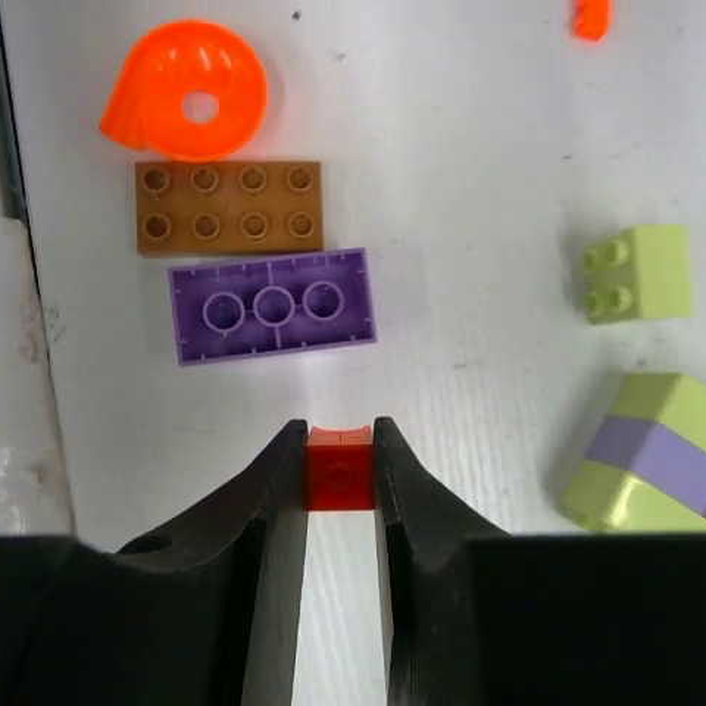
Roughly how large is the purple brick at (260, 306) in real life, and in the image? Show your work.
Actual size ≈ 6.3 cm
Edge pixels: (173, 317), (369, 293)
Size in pixels = √((369 - 173)² + (317 - 293)²) = 197 px
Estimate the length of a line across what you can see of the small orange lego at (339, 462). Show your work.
Actual size ≈ 1.8 cm
Edge pixels: (339, 432), (341, 510)
Size in pixels = √((341 - 339)² + (510 - 432)²) = 78 px
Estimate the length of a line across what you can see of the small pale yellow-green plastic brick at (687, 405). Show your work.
Actual size ≈ 1.9 cm
Edge pixels: (676, 432), (698, 382)
Size in pixels = √((698 - 676)² + (432 - 382)²) = 55 px
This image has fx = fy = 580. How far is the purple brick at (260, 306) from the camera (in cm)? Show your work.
Distance = focal length × actual size / size in pixels = 580 × 6.3 / 197 = 18.5 cm
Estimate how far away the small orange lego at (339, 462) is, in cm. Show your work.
Distance = focal length × actual size / size in pixels = 580 × 1.8 / 78 = 13.4 cm
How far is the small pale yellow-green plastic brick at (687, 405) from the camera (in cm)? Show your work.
Distance = focal length × actual size / size in pixels = 580 × 1.9 / 55 = 20.0 cm
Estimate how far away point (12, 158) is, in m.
0.200
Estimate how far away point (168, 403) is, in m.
0.203
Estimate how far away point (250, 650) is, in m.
0.069
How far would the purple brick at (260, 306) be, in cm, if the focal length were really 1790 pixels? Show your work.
Distance = focal length × actual size / size in pixels = 1790 × 6.3 / 197 = 57.2 cm
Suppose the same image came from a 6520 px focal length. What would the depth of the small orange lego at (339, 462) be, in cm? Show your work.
Distance = focal length × actual size / size in pixels = 6520 × 1.8 / 78 = 150.5 cm
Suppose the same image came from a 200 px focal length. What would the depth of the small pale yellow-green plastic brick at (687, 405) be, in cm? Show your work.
Distance = focal length × actual size / size in pixels = 200 × 1.9 / 55 = 6.9 cm
